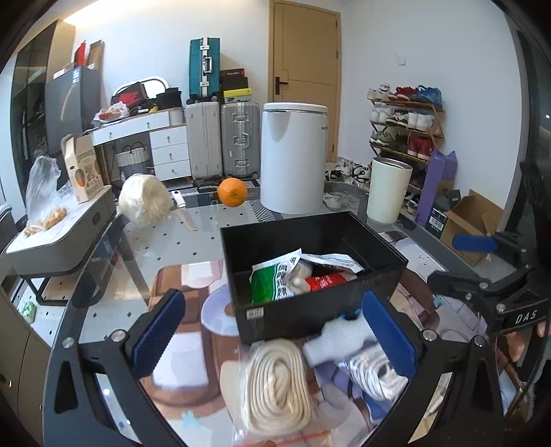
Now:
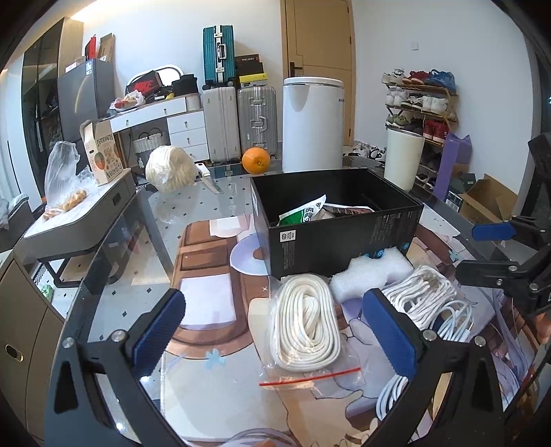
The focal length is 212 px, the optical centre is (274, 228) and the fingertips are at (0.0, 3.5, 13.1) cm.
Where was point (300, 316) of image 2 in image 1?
[270, 385]
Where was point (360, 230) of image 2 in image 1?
[336, 297]
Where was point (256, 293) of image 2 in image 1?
[228, 355]
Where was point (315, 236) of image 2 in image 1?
[286, 307]
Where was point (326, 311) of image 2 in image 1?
[297, 380]
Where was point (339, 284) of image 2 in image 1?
[312, 350]
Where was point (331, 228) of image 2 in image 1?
[304, 299]
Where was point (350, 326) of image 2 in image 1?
[322, 391]
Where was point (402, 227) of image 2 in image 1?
[383, 285]
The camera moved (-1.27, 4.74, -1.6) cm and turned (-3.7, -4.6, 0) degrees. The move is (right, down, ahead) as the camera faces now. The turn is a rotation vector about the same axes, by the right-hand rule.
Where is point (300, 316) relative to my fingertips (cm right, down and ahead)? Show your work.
Match in image 1: (270, 385)
Lens distortion: too large to triangulate
Depth by eye: about 15.6 cm
Right of the camera: about 2.0 cm
Down from the camera: about 6.9 cm
From the fingertips = (right, down, depth) - fingertips = (2.0, 6.9, 15.6) - (0.0, 3.5, 13.1) = (2.0, 3.4, 2.5) cm
Between the fingers? no
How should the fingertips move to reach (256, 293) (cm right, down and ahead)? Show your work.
Match in image 1: (228, 355)
Lens distortion: too large to triangulate
Depth by eye: about 20.0 cm
Right of the camera: about -1.7 cm
Down from the camera: about 6.3 cm
From the fingertips = (right, down, depth) - fingertips = (-1.7, 6.3, 20.0) - (0.0, 3.5, 13.1) = (-1.7, 2.8, 6.9) cm
Between the fingers? no
